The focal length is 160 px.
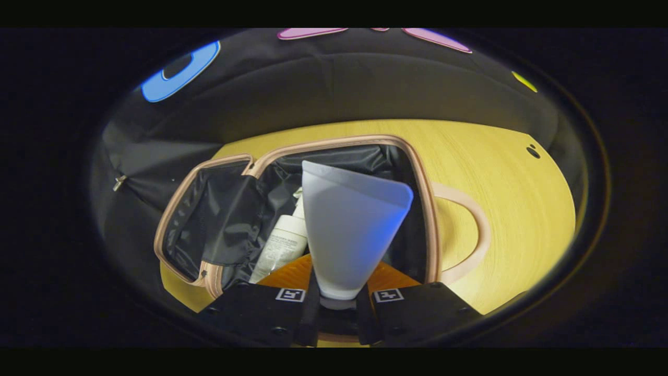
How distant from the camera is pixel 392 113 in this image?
357 mm

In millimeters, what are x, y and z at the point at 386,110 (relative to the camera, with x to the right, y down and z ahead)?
(148, -286, 353)

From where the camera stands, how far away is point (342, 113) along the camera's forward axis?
387mm

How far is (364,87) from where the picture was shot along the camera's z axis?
275 mm

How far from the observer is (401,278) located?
0.088 meters

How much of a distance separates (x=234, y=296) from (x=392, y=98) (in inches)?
18.74

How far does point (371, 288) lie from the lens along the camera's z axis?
0.266 ft

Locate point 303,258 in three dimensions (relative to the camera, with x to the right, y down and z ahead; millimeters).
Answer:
(-26, 56, 124)

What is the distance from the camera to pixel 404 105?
0.315 metres

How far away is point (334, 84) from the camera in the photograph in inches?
10.82

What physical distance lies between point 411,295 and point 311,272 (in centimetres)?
6.9

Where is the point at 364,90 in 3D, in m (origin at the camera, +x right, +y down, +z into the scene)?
(0.073, -0.306, 0.285)

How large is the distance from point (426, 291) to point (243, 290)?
0.101 meters

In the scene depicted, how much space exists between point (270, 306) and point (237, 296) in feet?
0.065

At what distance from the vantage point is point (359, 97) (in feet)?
1.032

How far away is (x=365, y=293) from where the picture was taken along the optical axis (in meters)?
0.076

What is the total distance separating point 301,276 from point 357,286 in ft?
0.127
